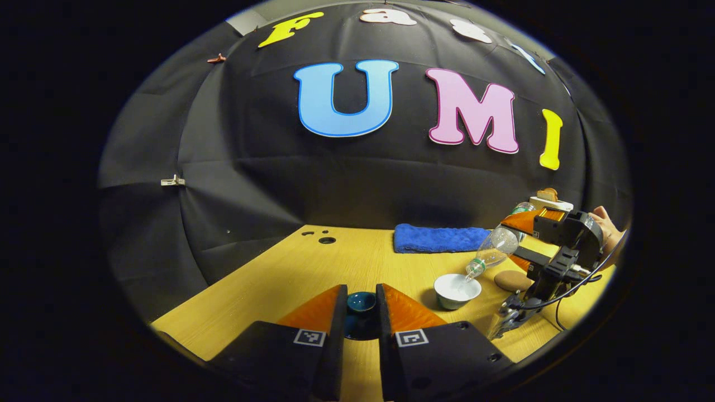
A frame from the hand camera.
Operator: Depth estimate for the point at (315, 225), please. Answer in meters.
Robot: 0.685 m
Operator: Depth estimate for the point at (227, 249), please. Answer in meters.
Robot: 0.529 m
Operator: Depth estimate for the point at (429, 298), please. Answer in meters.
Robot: 0.251 m
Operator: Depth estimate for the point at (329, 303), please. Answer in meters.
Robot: 0.106 m
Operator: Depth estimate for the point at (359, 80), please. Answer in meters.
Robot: 0.409 m
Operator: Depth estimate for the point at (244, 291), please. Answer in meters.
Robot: 0.240 m
